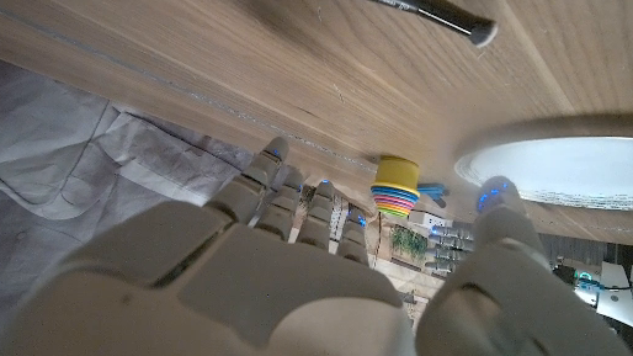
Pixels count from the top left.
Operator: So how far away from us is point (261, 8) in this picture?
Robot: 19.0 cm.
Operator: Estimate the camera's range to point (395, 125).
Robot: 31.8 cm.
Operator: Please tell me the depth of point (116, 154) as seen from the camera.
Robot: 56.9 cm.
